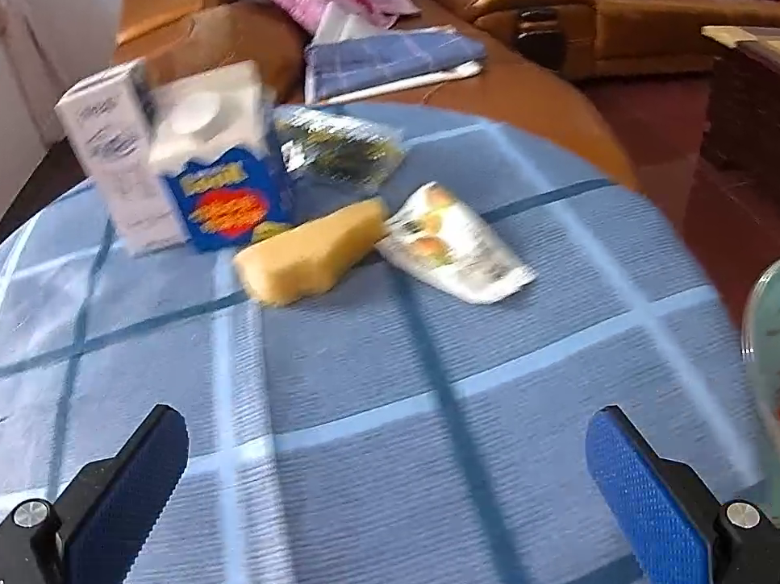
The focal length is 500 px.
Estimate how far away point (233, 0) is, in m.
1.135
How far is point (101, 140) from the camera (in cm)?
26.9
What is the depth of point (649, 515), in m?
0.074
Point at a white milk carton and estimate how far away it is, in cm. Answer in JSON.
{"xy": [104, 115], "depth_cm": 25.9}
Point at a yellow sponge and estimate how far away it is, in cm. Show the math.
Pixel: (302, 261)
Edges: (243, 286), (384, 229)
Apparent size = √((384 − 243)² + (286 − 229)²) = 152 px
Actual size ≈ 8.5 cm
Distance = focal length × actual size / apparent size = 500 × 8.5 / 152 = 28.0 cm
